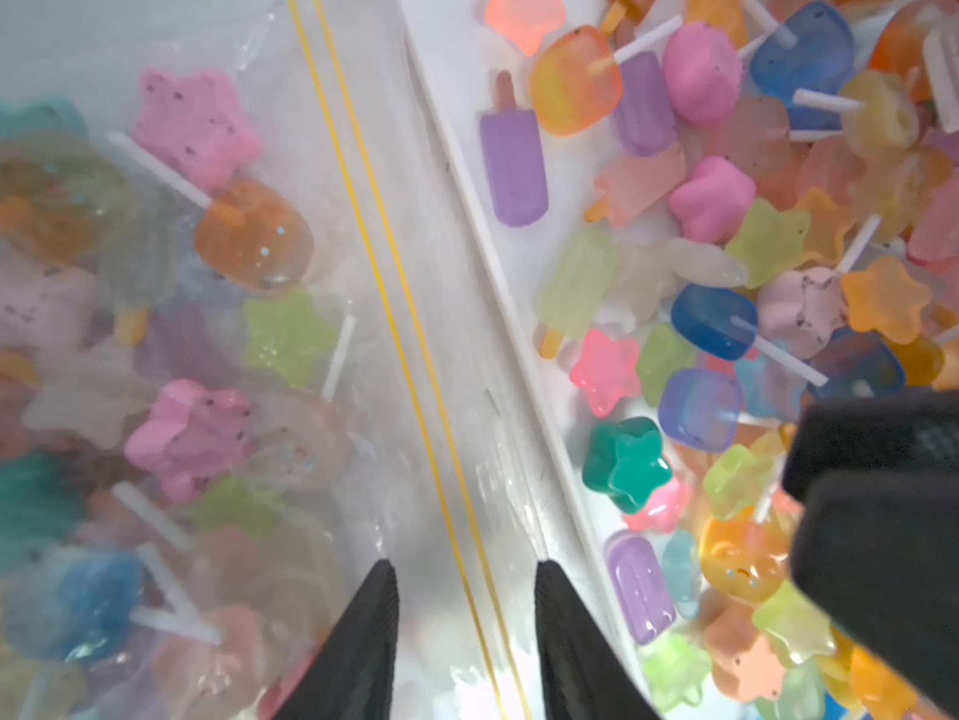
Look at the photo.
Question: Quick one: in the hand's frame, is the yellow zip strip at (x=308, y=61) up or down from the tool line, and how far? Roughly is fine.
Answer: 0.10 m up

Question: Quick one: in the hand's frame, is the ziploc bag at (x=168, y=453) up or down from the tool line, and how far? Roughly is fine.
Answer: 0.03 m up

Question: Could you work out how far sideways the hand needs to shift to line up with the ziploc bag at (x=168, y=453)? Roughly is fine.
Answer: 0.06 m left

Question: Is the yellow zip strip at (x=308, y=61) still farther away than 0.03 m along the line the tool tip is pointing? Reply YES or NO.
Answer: YES

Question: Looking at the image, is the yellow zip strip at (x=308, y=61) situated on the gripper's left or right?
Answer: Left

